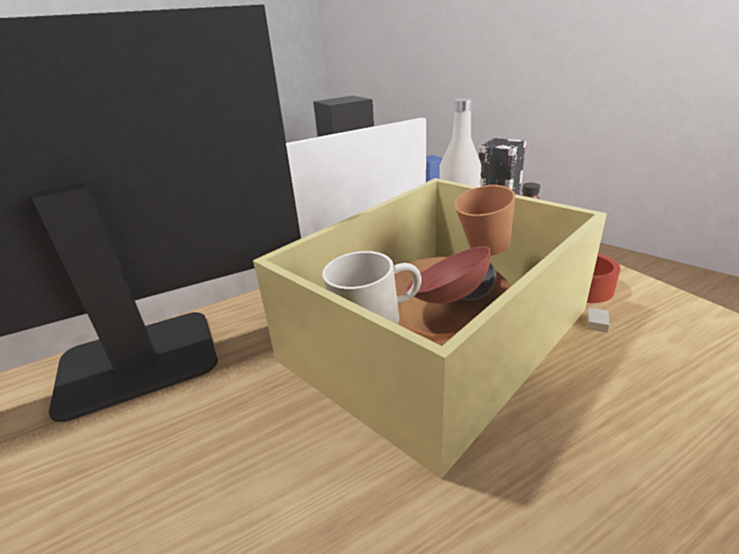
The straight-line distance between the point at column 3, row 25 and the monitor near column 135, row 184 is 19.3 cm.
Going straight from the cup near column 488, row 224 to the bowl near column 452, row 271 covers 9.0 cm.
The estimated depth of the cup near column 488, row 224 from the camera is 61.3 cm.
